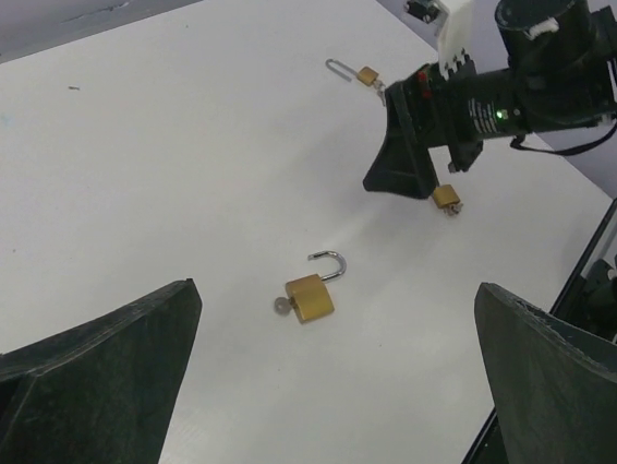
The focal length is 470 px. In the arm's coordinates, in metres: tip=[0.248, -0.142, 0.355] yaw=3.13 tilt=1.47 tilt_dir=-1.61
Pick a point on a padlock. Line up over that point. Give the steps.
Padlock: at (306, 299)
Spot straight below the gripper: (225, 454)
Error right in the image ≈ 0.062 m
Error up in the image ≈ 0.158 m
Image right, in the arm's axes = (cos(yaw), sin(yaw)) = (cos(3.13), sin(3.13)) = (-1.000, 0.012)
Image up, in the arm's axes = (-sin(yaw), cos(yaw)) = (-0.012, -1.000)
Move = error right * image right + error up * image up = 0.062 * (-1.000, 0.012) + 0.158 * (-0.012, -1.000) = (-0.064, -0.157) m
New position = tip + move = (0.248, -0.142) + (-0.064, -0.157) = (0.184, -0.299) m
Distance to move = sqrt((-0.064)^2 + (-0.157)^2) = 0.170 m
Lined up before the move (within 0.02 m)? 0.170 >= 0.02, so no
